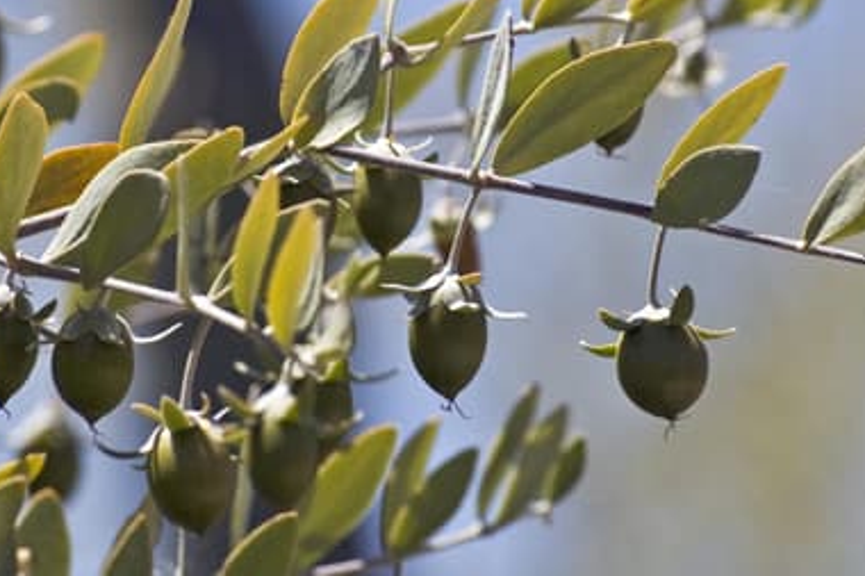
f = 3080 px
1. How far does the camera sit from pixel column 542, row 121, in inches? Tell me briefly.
Somewhere near 19.4 inches.
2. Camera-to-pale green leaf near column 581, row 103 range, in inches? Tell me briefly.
That's 19.3 inches.
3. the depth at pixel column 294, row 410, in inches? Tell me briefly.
Estimated at 18.7 inches.
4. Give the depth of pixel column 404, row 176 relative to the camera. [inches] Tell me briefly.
Maybe 19.3 inches.
